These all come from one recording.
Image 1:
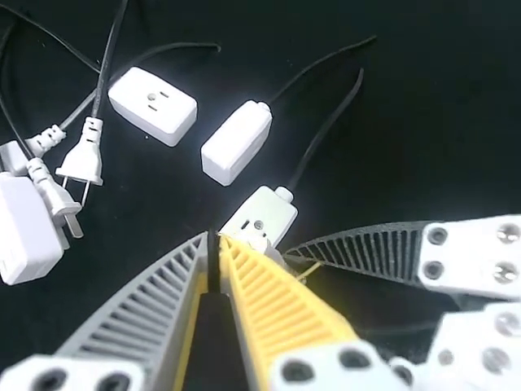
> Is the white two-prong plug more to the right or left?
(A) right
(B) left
B
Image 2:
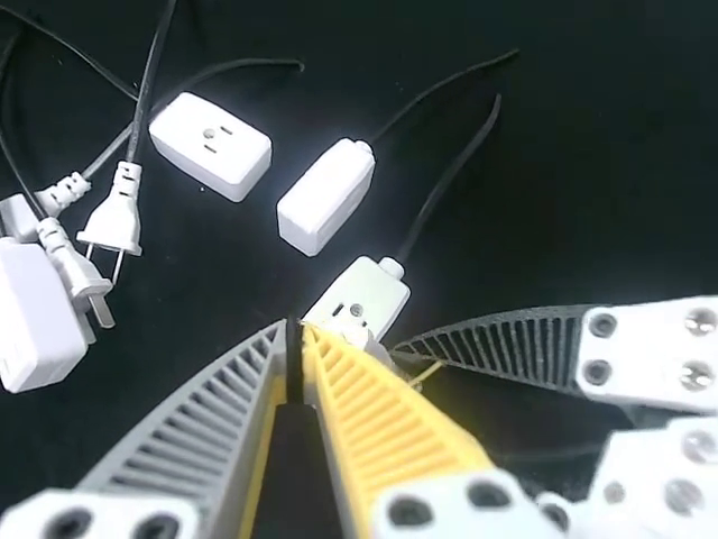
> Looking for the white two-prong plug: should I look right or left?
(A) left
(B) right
A
